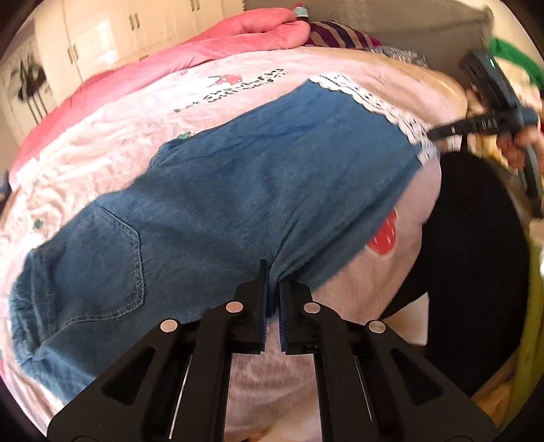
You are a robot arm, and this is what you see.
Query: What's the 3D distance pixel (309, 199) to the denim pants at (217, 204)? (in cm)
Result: Measured point to point, pixel (309, 199) and the denim pants at (217, 204) are 6.6 cm apart.
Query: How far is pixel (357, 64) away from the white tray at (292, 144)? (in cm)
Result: I don't see a white tray.
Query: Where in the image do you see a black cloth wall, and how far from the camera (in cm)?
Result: No black cloth wall in view, so I can't say.
